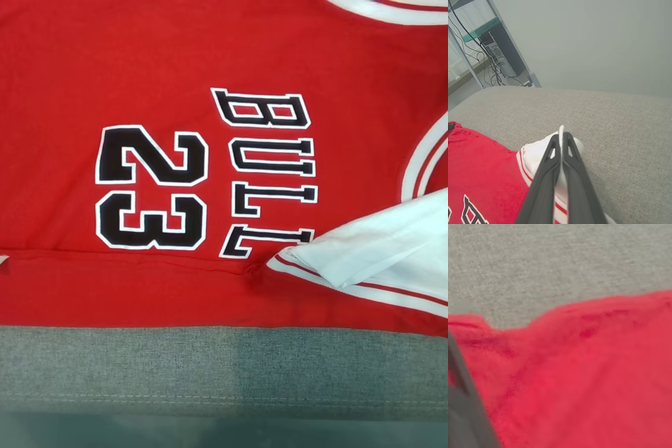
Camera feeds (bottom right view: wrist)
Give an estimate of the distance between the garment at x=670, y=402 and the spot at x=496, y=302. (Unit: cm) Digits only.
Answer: 6.7
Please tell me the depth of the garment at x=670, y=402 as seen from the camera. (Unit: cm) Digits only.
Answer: 14.4
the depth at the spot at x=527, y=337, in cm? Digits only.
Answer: 13.6
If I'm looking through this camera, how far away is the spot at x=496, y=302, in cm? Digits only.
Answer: 14.9
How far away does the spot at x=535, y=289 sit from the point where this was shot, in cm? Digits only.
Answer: 15.9
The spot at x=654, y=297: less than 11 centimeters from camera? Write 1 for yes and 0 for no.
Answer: 0
